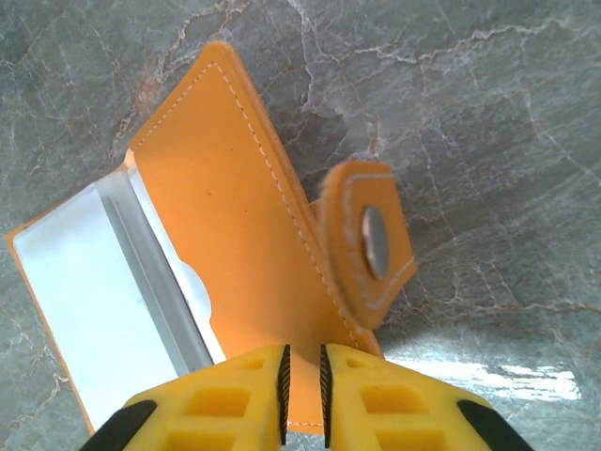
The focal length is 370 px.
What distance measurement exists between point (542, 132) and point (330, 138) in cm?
5.4

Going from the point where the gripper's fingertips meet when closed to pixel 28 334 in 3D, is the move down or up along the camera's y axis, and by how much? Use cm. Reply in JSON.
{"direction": "down", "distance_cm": 2.2}

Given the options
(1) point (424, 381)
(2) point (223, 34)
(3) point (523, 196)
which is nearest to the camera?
(1) point (424, 381)

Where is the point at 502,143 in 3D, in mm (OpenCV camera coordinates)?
(50, -20, 92)

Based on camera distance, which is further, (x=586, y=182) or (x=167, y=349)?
(x=167, y=349)

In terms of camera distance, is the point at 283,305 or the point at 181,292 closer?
the point at 283,305

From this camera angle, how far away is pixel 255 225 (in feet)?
0.306

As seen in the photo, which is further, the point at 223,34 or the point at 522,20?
the point at 223,34

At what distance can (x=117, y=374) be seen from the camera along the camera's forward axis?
0.139m

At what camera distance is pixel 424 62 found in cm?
9.5

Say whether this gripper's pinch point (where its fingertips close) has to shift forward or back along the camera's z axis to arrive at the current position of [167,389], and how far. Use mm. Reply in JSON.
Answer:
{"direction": "back", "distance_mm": 27}

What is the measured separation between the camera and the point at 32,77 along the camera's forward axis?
15.2cm

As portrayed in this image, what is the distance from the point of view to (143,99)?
13.2 cm

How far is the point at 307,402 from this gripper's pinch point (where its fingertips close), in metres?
0.018

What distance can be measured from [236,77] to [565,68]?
3.01 inches

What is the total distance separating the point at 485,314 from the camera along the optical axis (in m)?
0.101

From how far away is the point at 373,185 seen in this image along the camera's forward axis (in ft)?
0.298

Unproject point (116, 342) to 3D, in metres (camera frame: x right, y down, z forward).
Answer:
(-0.070, 0.045, 0.136)

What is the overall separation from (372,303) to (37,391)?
0.666 ft

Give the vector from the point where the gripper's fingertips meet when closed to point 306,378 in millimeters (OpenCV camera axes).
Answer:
(0, 7, 6)

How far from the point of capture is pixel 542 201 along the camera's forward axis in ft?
0.299

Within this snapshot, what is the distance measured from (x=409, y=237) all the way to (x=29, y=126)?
0.165m

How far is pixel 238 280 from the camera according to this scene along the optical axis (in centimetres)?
10.2

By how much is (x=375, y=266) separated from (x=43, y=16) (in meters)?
0.160

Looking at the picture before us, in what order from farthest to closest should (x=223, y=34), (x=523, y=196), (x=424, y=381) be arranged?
1. (x=223, y=34)
2. (x=523, y=196)
3. (x=424, y=381)

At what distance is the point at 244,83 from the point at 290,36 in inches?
1.35

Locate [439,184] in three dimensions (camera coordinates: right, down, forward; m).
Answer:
(0.037, -0.010, 0.099)
